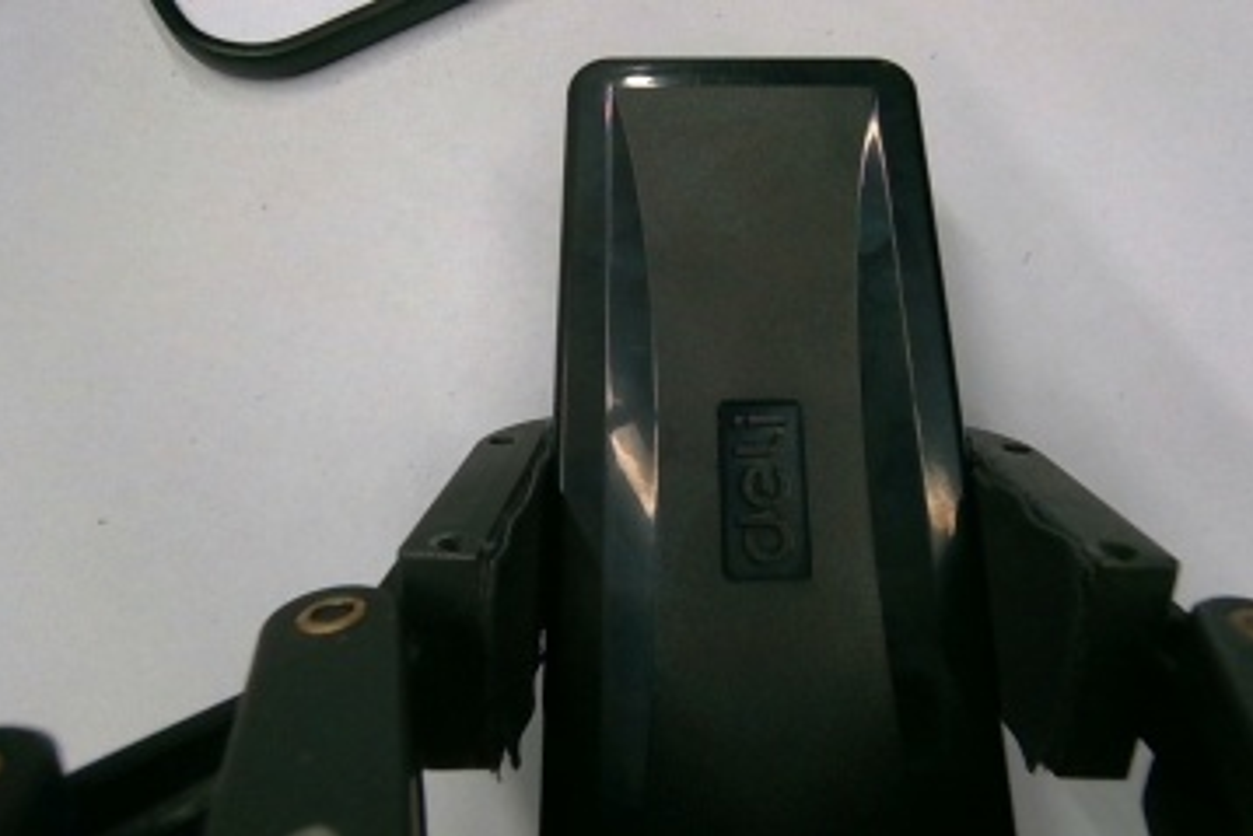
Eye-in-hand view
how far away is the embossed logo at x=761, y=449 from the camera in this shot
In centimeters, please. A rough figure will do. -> 8 cm
